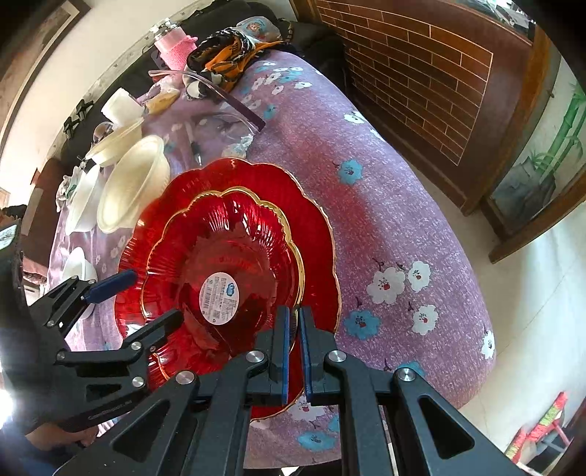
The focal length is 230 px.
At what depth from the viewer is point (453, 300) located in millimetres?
124

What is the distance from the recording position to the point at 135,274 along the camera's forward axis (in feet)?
0.611

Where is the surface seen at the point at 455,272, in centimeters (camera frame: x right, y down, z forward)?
(11.8, 1.4, 12.9)

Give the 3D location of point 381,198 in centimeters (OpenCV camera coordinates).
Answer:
(6.9, -4.0, 15.6)

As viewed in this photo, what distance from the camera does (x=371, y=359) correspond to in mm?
133

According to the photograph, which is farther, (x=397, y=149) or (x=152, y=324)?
(x=397, y=149)

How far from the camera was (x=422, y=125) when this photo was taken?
0.696 meters

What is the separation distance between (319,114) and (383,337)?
0.211 m

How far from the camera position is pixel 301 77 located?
0.232 meters

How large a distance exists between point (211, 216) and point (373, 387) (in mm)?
184

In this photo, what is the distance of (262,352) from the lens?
80mm

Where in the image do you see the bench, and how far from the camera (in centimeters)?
(385, 220), 15.2 centimeters

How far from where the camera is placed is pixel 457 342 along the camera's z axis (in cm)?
11.5

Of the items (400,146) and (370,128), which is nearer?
(370,128)

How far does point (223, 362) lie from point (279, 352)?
0.350 ft

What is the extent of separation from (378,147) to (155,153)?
0.957 ft

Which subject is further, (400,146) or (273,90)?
(400,146)

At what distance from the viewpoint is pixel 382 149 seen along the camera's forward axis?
16.9 centimetres
